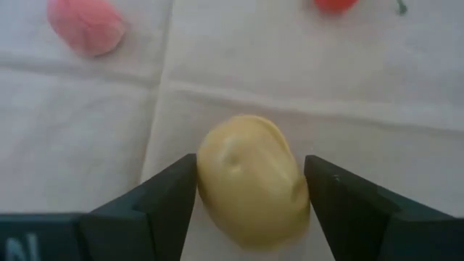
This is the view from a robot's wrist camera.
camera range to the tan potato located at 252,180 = 8.7 cm.
